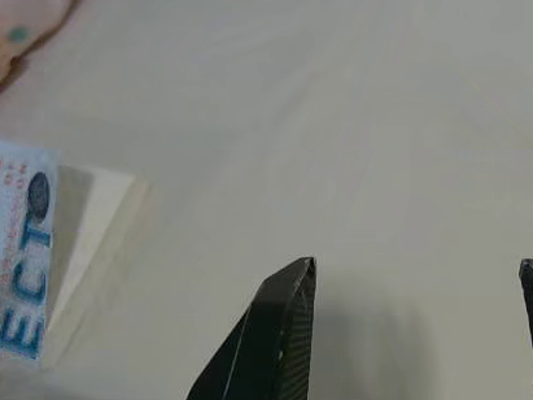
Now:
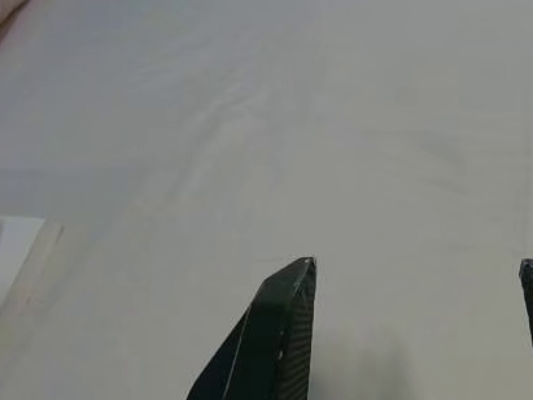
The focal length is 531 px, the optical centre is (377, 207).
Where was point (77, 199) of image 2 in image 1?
[164, 157]
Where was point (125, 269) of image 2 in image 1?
[208, 236]
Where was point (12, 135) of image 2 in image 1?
[104, 84]
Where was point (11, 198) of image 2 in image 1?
[102, 149]
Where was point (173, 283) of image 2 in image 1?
[255, 257]
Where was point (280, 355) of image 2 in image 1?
on the gripper
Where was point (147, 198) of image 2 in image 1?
[233, 163]
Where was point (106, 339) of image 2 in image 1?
[189, 306]
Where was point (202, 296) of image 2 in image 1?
hidden
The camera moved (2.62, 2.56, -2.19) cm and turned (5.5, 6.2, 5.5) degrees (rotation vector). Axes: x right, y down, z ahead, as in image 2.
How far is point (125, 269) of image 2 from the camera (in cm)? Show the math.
In image 1: (208, 236)
Lens distortion: small
With the camera's turn undone = (208, 236) rotated by (-5.5, -6.2, -5.5) degrees = (146, 310)
Shift in y = 310 − 269 = 41 px
Pixels from centre = 310 − 207 = 103 px
Depth = (focal length × move down − pixels from centre × move ahead) / shift = (531 × 2.56 − 103 × (-2.19)) / 41 = (1359.36 − (-225.57)) / 41 = 1584.93 / 41 = 38.7 cm
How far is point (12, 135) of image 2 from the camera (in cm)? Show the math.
In image 1: (104, 84)
Lens distortion: small
With the camera's turn undone = (104, 84) rotated by (-5.5, -6.2, -5.5) degrees = (23, 161)
Shift in y = 161 − 135 = 26 px
Pixels from centre = 161 − 207 = -46 px
Depth = (focal length × move down − pixels from centre × move ahead) / shift = (531 × 2.56 − (-46) × (-2.19)) / 26 = (1359.36 − 100.74) / 26 = 1258.62 / 26 = 48.4 cm
